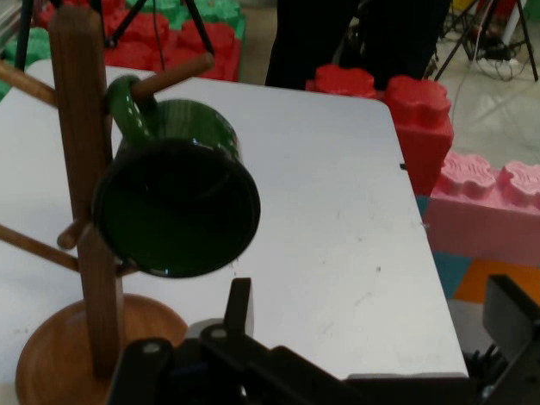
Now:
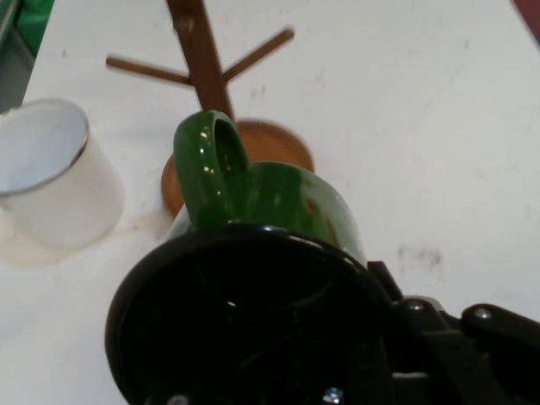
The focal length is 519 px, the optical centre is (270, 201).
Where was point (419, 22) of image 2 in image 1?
[339, 236]
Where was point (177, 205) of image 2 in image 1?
[30, 385]
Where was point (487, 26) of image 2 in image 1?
[399, 258]
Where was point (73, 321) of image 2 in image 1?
out of view
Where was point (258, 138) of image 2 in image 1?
[148, 321]
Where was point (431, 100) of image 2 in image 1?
[332, 322]
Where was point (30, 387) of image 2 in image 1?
out of view
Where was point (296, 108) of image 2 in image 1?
[199, 294]
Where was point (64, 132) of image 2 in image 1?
out of view
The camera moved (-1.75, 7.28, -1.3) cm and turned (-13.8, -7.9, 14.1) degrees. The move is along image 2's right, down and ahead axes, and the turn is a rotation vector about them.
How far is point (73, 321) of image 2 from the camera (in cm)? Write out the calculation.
Match in image 1: out of view, so can't triangulate
Estimated depth ≈ 44.9 cm
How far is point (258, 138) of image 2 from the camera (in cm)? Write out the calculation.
Match in image 1: (148, 321)
Lens distortion: small
Corrected for the turn = (148, 321) rotated by (13.8, 7.9, -14.1) degrees = (240, 210)
Disparity in y = 210 - 138 = 72 px
Pixels from centre = 210 - 201 = 9 px
Depth = (focal length × move down - pixels from centre × move ahead) / disparity = (519 × 7.28 - 9 × (-1.3)) / 72 = (3778.32 - (-11.7)) / 72 = 3790.02 / 72 = 52.6 cm
